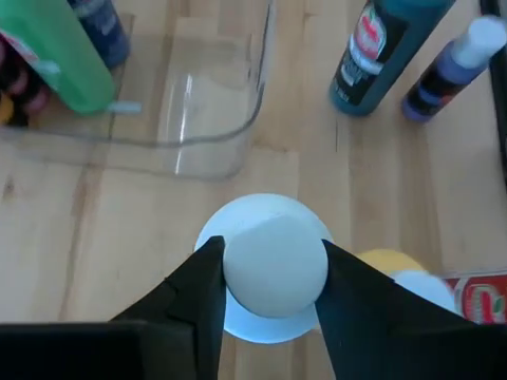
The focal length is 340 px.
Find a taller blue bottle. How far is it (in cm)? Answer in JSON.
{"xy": [397, 22], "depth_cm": 21.2}
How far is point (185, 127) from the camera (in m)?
0.322
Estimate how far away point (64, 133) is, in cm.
32.0
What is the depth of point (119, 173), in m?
0.309
